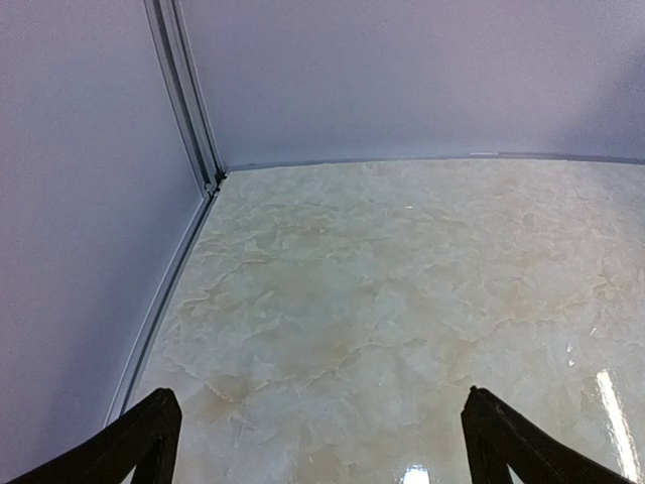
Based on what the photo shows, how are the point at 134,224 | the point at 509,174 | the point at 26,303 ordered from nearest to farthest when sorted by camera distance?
the point at 26,303, the point at 134,224, the point at 509,174

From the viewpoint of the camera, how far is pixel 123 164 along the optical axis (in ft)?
0.94

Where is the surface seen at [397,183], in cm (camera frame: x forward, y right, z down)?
(36.9, 8.6, -6.0)

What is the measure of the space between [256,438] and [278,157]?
36.4cm

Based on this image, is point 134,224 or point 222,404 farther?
point 134,224

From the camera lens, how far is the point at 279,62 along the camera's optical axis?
1.214ft

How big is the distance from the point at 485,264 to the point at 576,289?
86 millimetres

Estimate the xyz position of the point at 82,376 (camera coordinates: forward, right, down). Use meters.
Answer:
(0.207, -0.184, 0.107)

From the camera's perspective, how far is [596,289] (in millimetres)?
224

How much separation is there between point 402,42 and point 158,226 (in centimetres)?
34.3

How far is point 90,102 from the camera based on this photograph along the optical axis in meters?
0.24

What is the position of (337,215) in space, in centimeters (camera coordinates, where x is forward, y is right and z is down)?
(33.8, 1.7, -2.2)

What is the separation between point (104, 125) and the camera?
0.26 m

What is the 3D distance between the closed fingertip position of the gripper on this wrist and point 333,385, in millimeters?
122

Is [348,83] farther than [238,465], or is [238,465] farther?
[348,83]

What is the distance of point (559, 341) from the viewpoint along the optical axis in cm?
19.9

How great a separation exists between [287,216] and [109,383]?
0.23m

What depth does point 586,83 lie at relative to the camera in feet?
1.10

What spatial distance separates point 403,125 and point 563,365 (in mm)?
333

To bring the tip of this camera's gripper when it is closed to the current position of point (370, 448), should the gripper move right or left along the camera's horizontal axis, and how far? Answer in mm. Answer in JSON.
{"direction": "right", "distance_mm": 29}

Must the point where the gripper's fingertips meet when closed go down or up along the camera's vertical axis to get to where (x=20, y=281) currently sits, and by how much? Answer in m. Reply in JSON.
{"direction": "up", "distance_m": 0.024}

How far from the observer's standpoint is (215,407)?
0.659 feet

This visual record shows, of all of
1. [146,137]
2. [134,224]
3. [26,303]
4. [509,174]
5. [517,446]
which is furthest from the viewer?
[509,174]

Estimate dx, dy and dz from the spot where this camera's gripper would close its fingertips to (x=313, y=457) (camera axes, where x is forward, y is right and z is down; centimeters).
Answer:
(7.9, -0.4, 7.5)

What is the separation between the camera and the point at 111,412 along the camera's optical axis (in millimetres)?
221

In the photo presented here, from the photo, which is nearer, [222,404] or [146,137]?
[222,404]

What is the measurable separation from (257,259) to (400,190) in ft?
0.55
